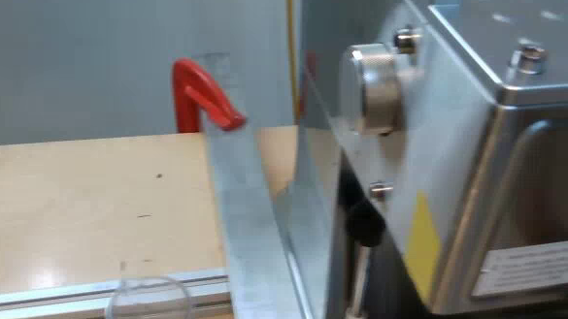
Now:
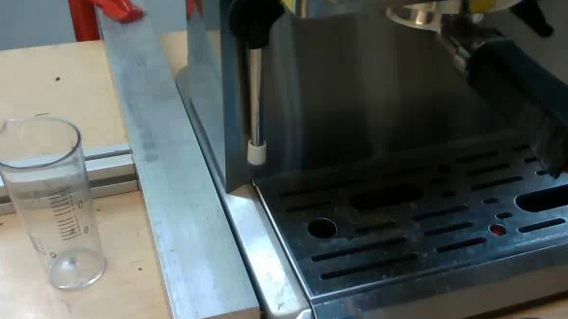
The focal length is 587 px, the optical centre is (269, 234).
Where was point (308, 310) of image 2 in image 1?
out of view
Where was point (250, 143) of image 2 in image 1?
[349, 312]
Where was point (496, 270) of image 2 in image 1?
out of view
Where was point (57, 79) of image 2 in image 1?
[159, 176]
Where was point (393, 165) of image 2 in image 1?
out of view
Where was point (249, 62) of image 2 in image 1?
[360, 256]
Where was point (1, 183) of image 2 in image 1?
[107, 306]
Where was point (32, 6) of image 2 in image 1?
[137, 85]
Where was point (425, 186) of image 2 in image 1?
out of view
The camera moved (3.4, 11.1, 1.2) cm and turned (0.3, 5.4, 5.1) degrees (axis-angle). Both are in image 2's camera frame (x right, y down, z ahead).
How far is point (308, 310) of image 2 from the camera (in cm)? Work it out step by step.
Match in image 1: out of view, so can't triangulate
Depth by eye ≈ 33.8 cm
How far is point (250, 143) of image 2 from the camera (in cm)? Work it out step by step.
Match in image 1: (349, 312)
Lens distortion: small
With the camera's turn undone = (349, 312) rotated by (-0.3, -5.4, -5.1) degrees = (300, 310)
Parallax in y = 310 − 143 = 167 px
Pixels from centre = 310 − 234 = 76 px
Depth = (focal length × move down − pixels from centre × move ahead) / parallax = (587 × 11.1 − 76 × 1.2) / 167 = (6515.7 − 91.2) / 167 = 6424.5 / 167 = 38.5 cm
